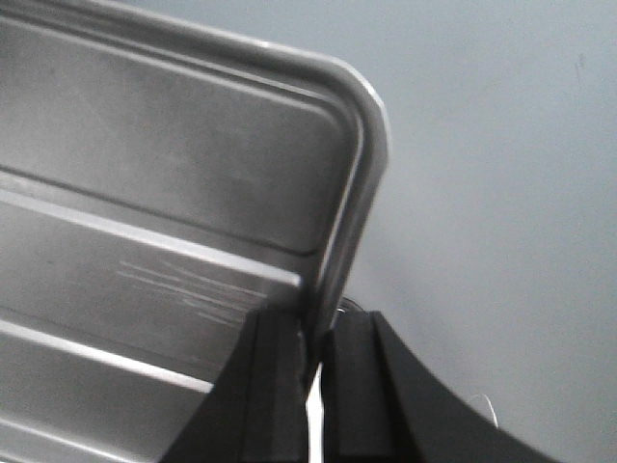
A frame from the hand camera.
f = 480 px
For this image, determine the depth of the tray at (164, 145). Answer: 112 millimeters
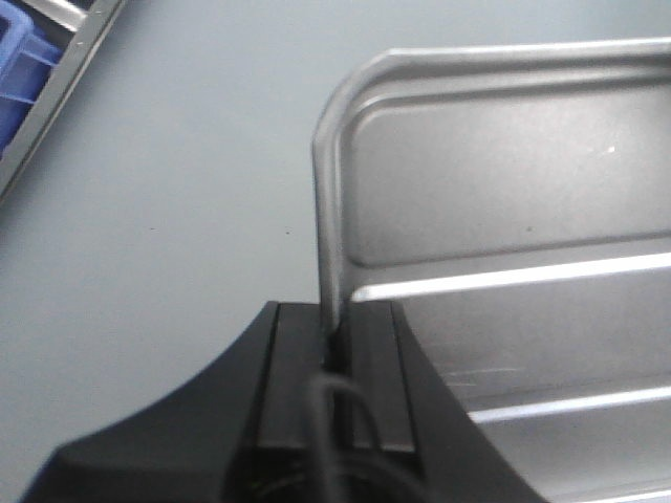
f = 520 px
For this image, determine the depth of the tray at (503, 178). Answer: 128 millimeters
